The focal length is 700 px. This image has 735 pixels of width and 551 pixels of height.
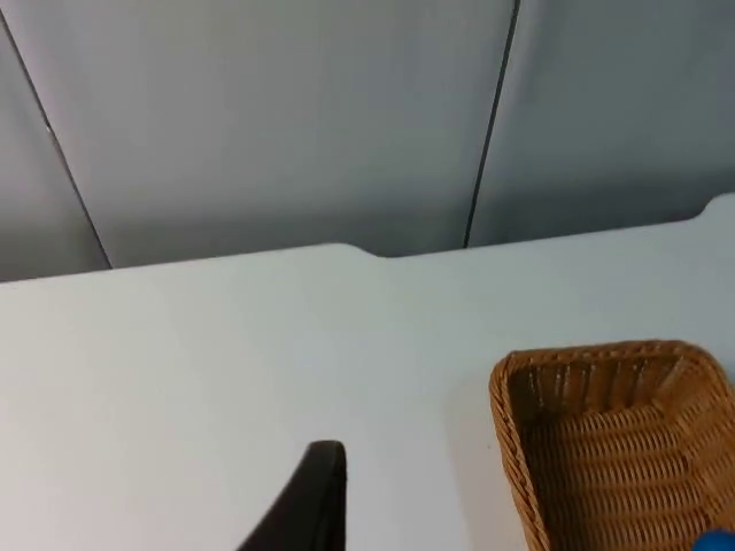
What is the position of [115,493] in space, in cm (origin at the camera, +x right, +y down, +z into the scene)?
(-20.0, 16.0, 55.4)

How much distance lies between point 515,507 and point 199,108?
1.404 feet

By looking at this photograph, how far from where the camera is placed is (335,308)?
0.67 metres

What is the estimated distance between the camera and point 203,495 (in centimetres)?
55.5

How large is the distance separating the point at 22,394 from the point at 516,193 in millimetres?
518

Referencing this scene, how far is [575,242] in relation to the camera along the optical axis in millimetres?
710

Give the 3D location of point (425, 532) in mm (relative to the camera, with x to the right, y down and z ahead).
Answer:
(41, 188, 544)

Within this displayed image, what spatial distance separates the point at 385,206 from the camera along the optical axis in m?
0.76

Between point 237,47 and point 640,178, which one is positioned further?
point 640,178

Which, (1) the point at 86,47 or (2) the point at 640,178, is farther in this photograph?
(2) the point at 640,178

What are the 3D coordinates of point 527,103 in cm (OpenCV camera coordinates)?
(14.6, -17.3, 66.6)

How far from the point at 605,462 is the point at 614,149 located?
329mm

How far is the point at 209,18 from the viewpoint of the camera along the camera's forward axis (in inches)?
22.00

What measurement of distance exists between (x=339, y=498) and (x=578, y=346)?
579mm

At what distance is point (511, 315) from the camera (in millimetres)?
663

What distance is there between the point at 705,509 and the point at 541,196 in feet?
1.18

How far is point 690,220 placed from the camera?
2.402 feet

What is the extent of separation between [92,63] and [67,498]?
346 millimetres

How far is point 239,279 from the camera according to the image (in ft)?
2.25

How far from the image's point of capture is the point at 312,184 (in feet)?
2.35
